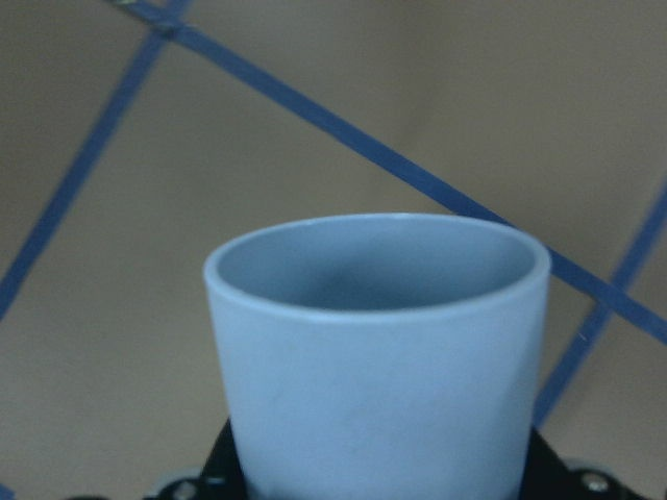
[INFO] closer one (the point at (332, 113), the point at (419, 280)): The point at (419, 280).
[INFO] greater camera distance (the point at (387, 336), the point at (242, 75)): The point at (242, 75).
[INFO] camera depth of the point at (462, 47): 22.7 cm.
[INFO] distance from camera to the point at (75, 219): 23.1 cm.
